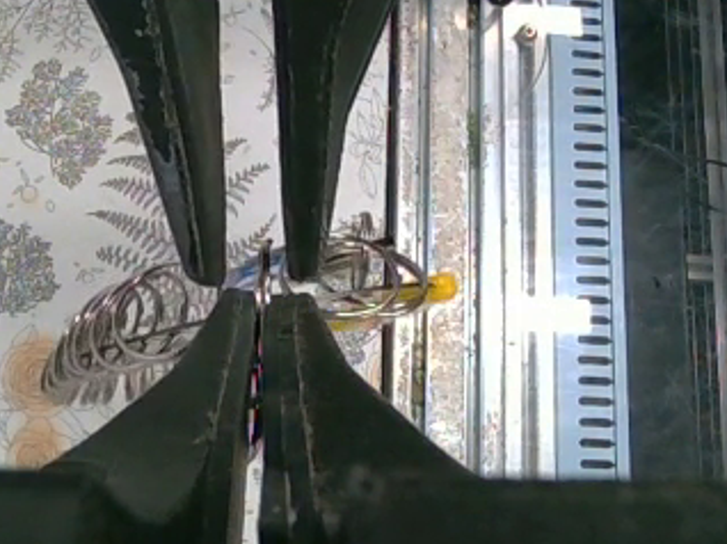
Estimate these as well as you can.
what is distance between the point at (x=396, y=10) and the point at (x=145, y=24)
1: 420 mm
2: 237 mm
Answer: 1
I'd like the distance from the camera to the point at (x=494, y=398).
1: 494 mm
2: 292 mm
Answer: 1
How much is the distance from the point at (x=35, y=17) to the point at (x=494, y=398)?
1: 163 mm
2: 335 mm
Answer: 2
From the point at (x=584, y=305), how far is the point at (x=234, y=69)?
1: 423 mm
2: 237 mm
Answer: 2
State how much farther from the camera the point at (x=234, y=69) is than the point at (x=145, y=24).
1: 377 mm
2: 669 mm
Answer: 1
